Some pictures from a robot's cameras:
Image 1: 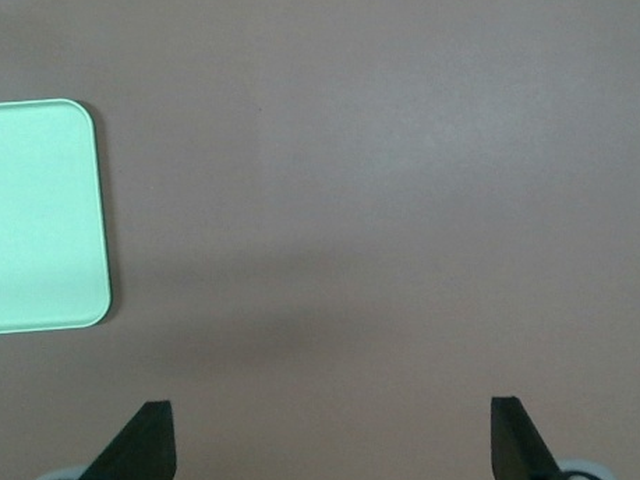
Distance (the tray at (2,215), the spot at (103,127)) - 15.7 cm
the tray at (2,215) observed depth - 65.8 cm
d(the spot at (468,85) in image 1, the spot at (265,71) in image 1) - 23.3 cm
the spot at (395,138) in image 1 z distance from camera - 61.4 cm
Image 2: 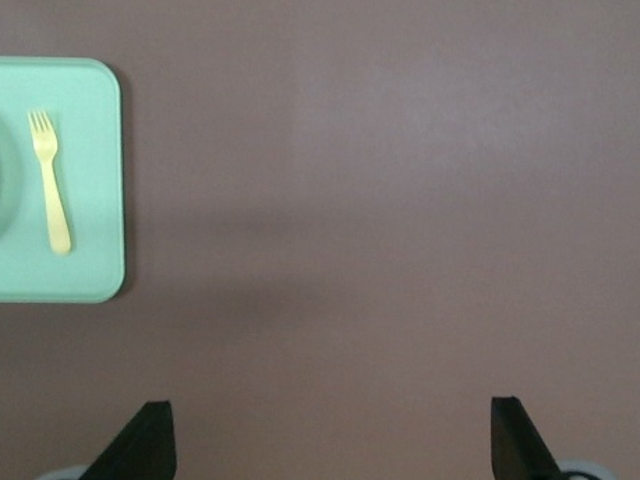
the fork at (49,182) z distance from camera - 61.4 cm
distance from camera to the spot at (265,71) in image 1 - 61.7 cm
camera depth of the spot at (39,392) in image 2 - 65.7 cm
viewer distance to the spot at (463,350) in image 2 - 62.0 cm
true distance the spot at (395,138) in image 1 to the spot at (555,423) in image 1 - 39.2 cm
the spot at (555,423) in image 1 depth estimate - 63.7 cm
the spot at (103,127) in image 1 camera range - 63.9 cm
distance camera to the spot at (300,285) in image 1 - 64.2 cm
